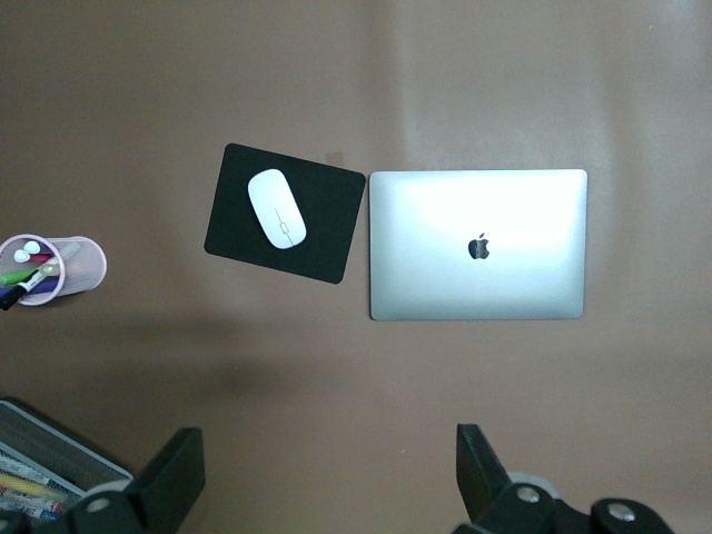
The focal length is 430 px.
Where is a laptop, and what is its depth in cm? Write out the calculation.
Location: (471, 245)
Edges: (371, 246), (584, 243)
Apparent span = √((584 - 371)² + (246 - 243)²) = 213 px
Physical span ≈ 30.0 cm
Depth = focal length × physical span / apparent span = 430 × 30.0 / 213 = 60.6 cm
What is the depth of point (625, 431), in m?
0.627
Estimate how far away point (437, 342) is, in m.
0.626
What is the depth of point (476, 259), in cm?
60.9
